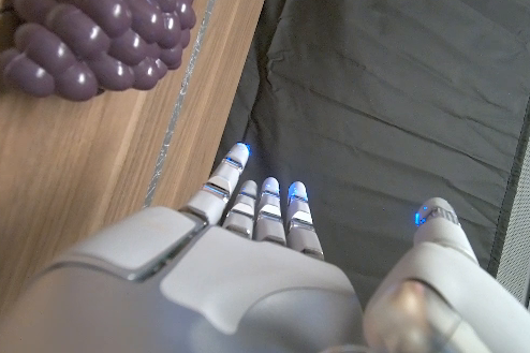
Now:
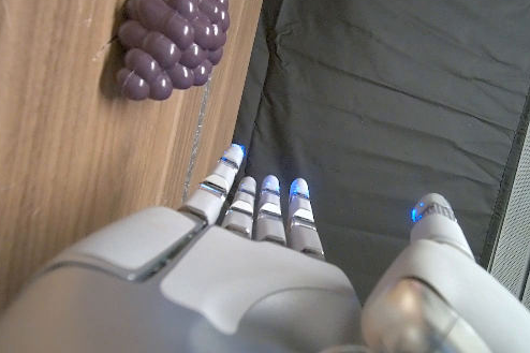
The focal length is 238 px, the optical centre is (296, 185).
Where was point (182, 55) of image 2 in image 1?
[113, 44]
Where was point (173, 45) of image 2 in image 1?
[96, 28]
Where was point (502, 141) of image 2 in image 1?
[497, 182]
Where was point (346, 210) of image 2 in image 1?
[334, 247]
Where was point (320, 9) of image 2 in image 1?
[314, 39]
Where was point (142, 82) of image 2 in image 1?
[41, 71]
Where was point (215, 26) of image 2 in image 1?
[167, 16]
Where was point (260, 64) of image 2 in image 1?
[249, 88]
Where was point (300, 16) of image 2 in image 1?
[294, 45]
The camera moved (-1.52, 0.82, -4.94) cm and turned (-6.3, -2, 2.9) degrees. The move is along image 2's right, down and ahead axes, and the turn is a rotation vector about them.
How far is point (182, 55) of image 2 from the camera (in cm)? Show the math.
Match in image 1: (113, 44)
Lens distortion: small, but non-square pixels can throw off triangulation
Depth by eye ≈ 17.1 cm
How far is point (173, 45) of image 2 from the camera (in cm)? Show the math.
Match in image 1: (96, 28)
Lens distortion: small, but non-square pixels can throw off triangulation
Depth by eye ≈ 16.1 cm
